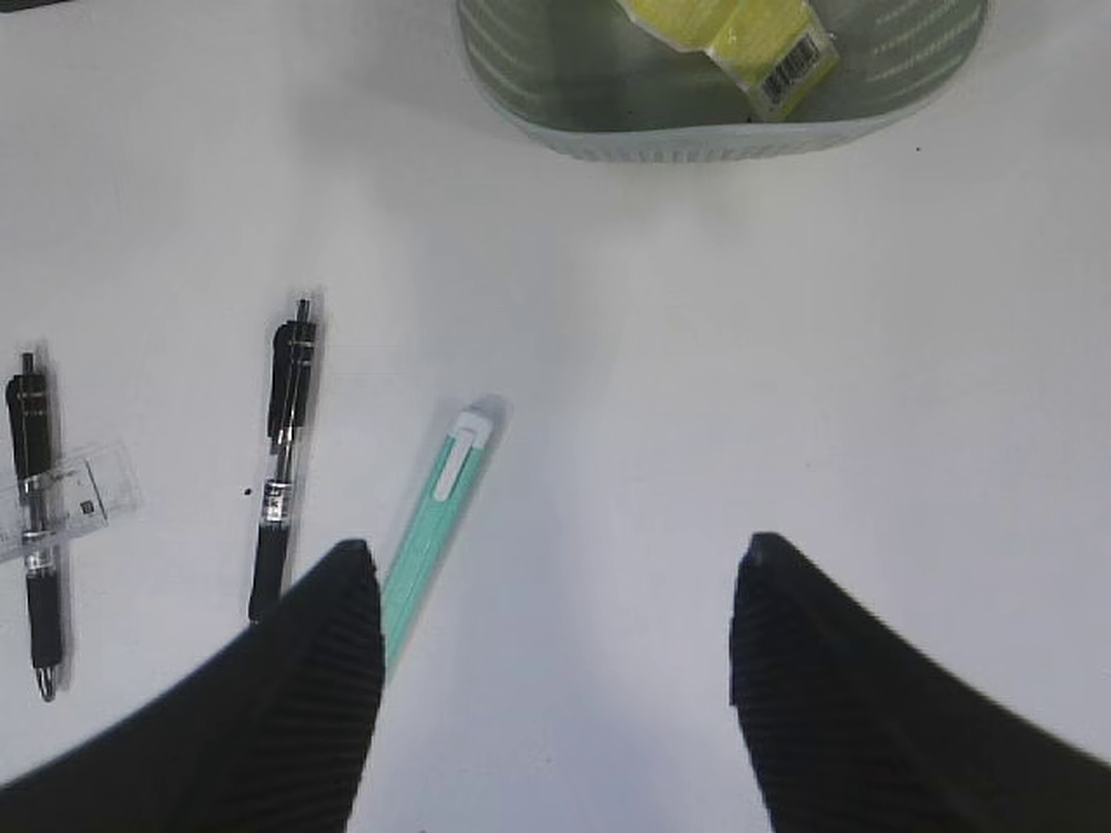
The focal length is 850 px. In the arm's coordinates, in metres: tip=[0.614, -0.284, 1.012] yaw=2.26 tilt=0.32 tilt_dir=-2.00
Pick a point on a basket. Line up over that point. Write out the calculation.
Basket: at (695, 131)
Where the gripper would land: (618, 372)
Offset right in the image ≈ 0.024 m
Offset up in the image ≈ 0.078 m
Image right, in the arm's axes = (cos(yaw), sin(yaw)) = (cos(2.26), sin(2.26)) = (-0.636, 0.772)
Image up, in the arm's axes = (-sin(yaw), cos(yaw)) = (-0.772, -0.636)
Move = offset right × image right + offset up × image up = 0.024 × (-0.636, 0.772) + 0.078 × (-0.772, -0.636) = (-0.075, -0.031) m
Goal = tip + move = (0.614, -0.284) + (-0.075, -0.031) = (0.539, -0.315) m
Length of the move = √((-0.075)² + (-0.031)²) = 0.081 m
Lined up to begin with (within 0.02 m)? 0.081 ≥ 0.02, so no
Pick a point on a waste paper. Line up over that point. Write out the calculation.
Waste paper: at (738, 35)
Where the gripper would land: (618, 372)
Offset right in the image ≈ 0.042 m
Offset up in the image ≈ 0.121 m
Image right, in the arm's axes = (cos(yaw), sin(yaw)) = (cos(2.26), sin(2.26)) = (-0.636, 0.772)
Image up, in the arm's axes = (-sin(yaw), cos(yaw)) = (-0.772, -0.636)
Move = offset right × image right + offset up × image up = 0.042 × (-0.636, 0.772) + 0.121 × (-0.772, -0.636) = (-0.120, -0.045) m
Goal = tip + move = (0.614, -0.284) + (-0.120, -0.045) = (0.494, -0.329) m
Length of the move = √((-0.120)² + (-0.045)²) = 0.128 m
Lined up to begin with (within 0.02 m)? 0.128 ≥ 0.02, so no
